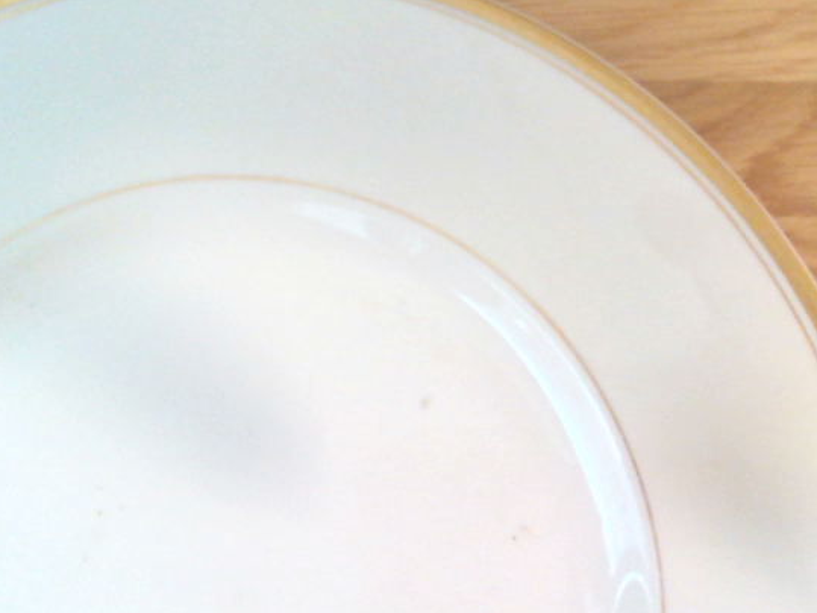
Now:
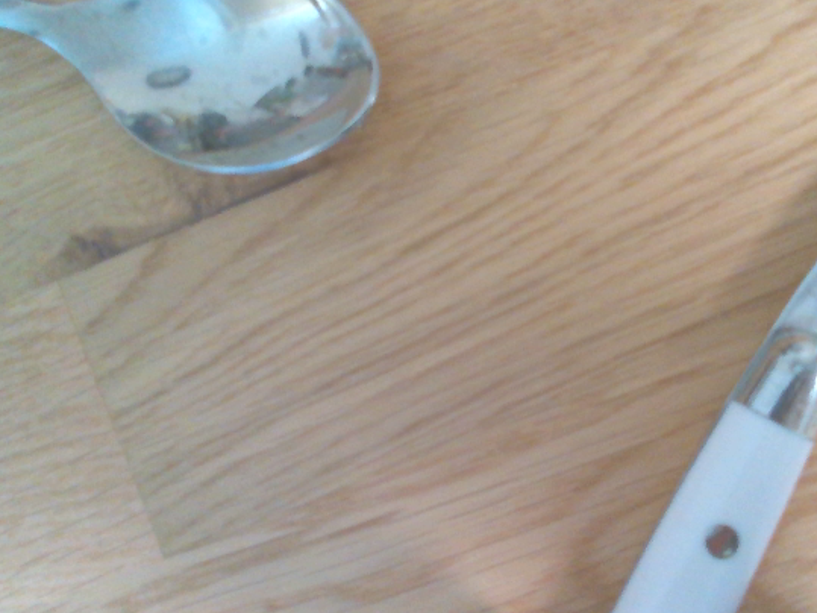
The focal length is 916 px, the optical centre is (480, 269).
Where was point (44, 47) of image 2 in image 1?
out of view
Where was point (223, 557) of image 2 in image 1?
out of view
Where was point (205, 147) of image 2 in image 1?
out of view
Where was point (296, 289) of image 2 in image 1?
out of view
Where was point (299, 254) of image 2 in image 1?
out of view
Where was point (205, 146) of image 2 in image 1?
out of view
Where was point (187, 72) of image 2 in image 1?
out of view
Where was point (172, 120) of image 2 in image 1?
out of view
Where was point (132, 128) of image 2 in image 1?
out of view
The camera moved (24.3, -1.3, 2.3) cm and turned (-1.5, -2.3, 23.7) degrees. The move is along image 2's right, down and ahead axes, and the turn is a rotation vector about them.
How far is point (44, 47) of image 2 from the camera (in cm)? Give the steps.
In image 1: out of view, so can't triangulate
Depth by eye ≈ 15.5 cm
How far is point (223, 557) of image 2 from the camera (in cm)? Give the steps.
In image 1: out of view, so can't triangulate
Depth by eye ≈ 15.2 cm
